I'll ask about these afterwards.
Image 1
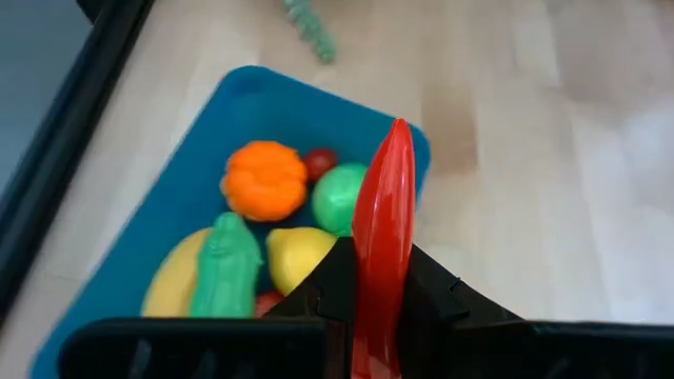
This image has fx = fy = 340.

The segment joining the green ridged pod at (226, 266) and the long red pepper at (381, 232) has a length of 10.7 cm.
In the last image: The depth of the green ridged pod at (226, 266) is 16.3 cm.
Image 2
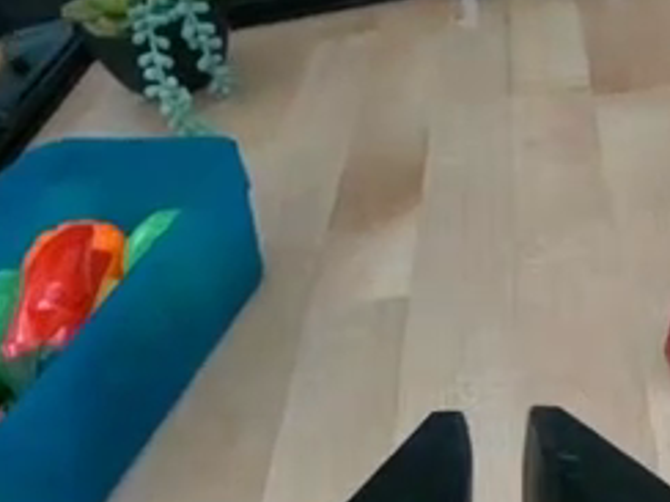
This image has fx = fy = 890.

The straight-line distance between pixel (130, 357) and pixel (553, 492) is 27.7 cm.
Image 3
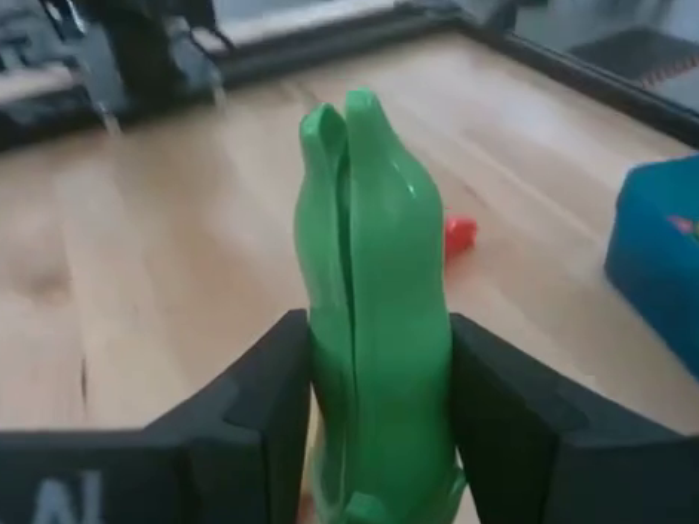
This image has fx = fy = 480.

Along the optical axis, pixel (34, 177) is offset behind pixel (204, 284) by 9.1 cm.
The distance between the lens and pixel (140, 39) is 43.6 cm.
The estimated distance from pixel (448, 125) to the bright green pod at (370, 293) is 39.2 cm.
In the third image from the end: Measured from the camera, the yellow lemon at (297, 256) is 17.9 cm away.
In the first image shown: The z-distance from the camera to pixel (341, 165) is 20.7 cm.
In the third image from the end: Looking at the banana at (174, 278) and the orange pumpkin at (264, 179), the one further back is the orange pumpkin.
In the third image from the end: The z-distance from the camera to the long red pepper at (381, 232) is 8.1 cm.
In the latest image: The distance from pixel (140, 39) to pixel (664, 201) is 44.5 cm.
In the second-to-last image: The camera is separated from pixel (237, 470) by 33.6 cm.
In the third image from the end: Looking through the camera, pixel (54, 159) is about 20.5 cm away.
